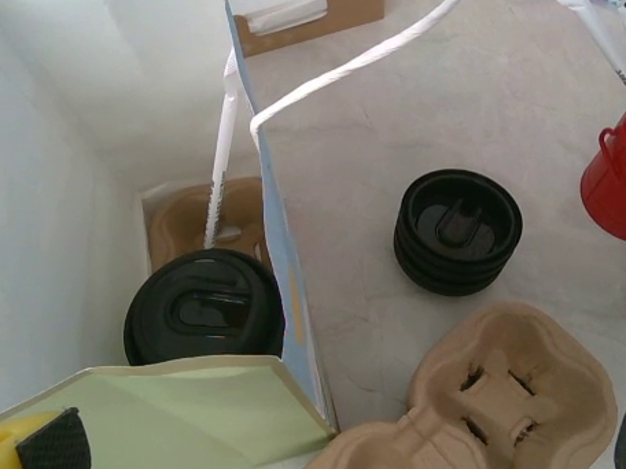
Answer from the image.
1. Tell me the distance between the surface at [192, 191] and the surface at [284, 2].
212 mm
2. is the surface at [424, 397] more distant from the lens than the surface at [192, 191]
no
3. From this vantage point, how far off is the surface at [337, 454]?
298 mm
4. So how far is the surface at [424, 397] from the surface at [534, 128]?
298 mm
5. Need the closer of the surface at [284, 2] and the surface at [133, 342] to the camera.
the surface at [133, 342]
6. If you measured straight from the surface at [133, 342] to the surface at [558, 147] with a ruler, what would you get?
393 mm
